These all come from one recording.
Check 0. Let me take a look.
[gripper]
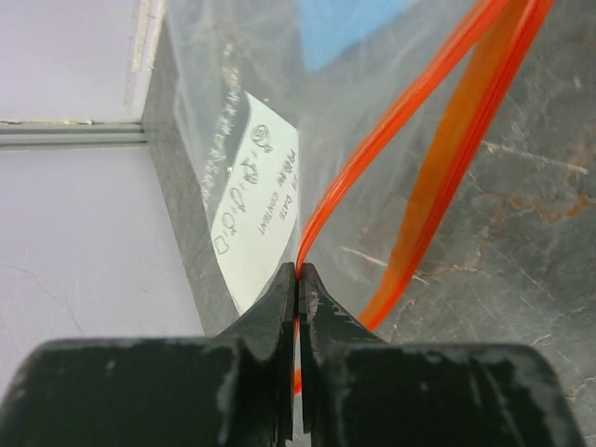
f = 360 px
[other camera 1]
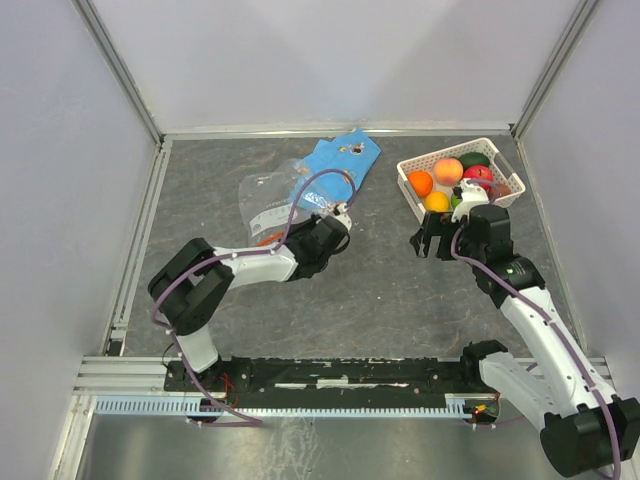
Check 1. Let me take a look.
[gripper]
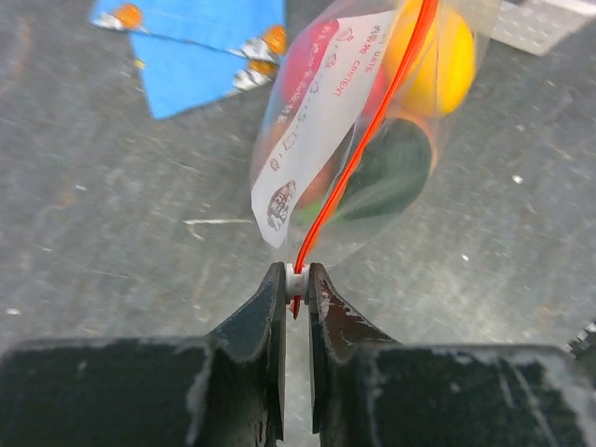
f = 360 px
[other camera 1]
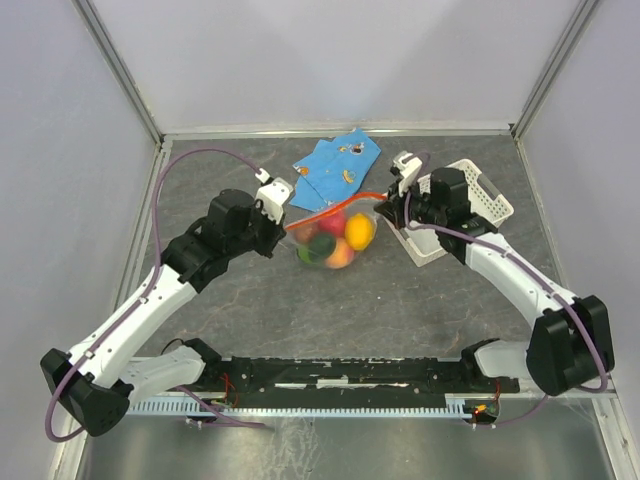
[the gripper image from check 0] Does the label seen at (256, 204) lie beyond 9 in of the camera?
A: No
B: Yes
B
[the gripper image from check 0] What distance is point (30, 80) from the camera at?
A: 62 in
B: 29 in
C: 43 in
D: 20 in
D
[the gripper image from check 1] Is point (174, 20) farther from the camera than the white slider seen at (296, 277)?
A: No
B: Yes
B
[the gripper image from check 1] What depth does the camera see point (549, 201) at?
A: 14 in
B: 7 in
A
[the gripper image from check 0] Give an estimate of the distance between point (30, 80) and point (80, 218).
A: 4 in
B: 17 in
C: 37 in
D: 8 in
D
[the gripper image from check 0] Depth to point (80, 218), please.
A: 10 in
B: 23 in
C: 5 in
B
